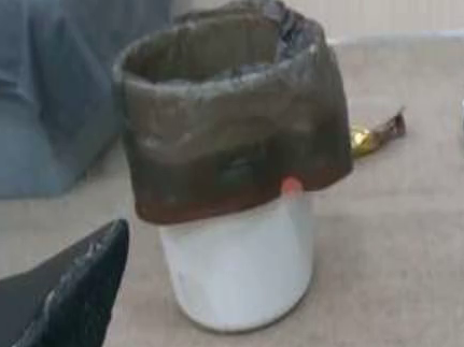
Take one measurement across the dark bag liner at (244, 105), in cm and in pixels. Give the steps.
Physical size ≈ 25.5 cm
Opposite edges: (123, 128), (342, 87)
Size in pixels = √((342 - 123)² + (128 - 87)²) = 223 px
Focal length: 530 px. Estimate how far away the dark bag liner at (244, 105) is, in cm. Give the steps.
Depth = focal length · physical size / size in pixels = 530 · 25.5 / 223 = 60.6 cm
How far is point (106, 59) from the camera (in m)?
1.070
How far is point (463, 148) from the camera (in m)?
0.962
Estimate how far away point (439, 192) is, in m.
0.865
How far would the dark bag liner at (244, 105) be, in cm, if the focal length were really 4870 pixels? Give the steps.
Depth = focal length · physical size / size in pixels = 4870 · 25.5 / 223 = 556.9 cm
